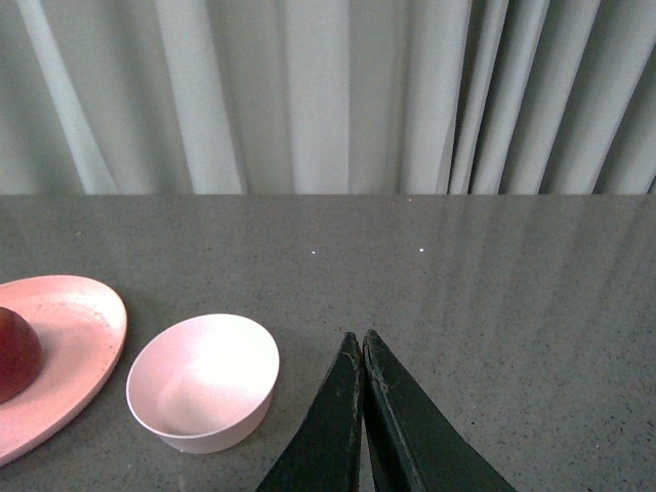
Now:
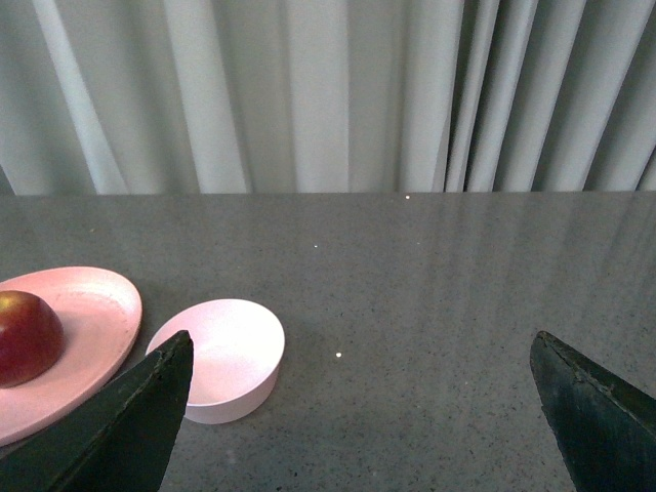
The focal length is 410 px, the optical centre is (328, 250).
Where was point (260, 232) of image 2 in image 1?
[256, 236]
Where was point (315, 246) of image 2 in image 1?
[312, 252]
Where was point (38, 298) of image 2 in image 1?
[13, 314]
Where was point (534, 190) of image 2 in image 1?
[542, 192]
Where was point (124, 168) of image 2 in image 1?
[114, 168]
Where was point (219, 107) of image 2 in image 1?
[213, 104]
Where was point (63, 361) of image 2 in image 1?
[41, 380]
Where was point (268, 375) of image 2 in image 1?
[260, 401]
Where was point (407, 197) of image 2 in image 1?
[409, 199]
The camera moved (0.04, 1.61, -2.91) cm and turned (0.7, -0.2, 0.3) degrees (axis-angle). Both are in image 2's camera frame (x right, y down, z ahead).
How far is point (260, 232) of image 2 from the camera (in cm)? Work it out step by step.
In image 1: (256, 236)
Lens distortion: small
With the camera's turn undone = (256, 236) rotated by (-0.7, 0.2, -0.3) degrees = (257, 241)
Disparity in y = 241 − 232 = 9 px, too small to triangulate
Depth by eye ≈ 62.8 cm
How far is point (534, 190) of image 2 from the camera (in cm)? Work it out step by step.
In image 1: (542, 192)
Lens distortion: small
With the camera's turn undone = (542, 192) rotated by (-0.7, 0.2, -0.3) degrees = (543, 196)
Disparity in x = 543 − 534 = 9 px, too small to triangulate
Depth by eye ≈ 75.6 cm
